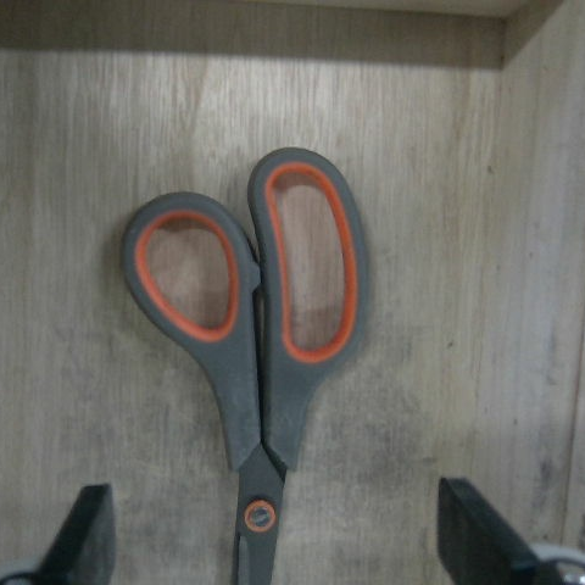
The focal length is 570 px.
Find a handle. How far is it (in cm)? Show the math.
Pixel: (294, 368)
Opposite edges: (265, 309), (366, 303)
Size in pixels = √((366 - 265)² + (309 - 303)²) = 101 px
Physical size ≈ 3.4 cm
Depth = focal length · physical size / size in pixels = 570 · 3.4 / 101 = 19.2 cm
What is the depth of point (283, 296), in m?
0.179
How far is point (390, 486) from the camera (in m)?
0.200
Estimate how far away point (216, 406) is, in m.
0.192
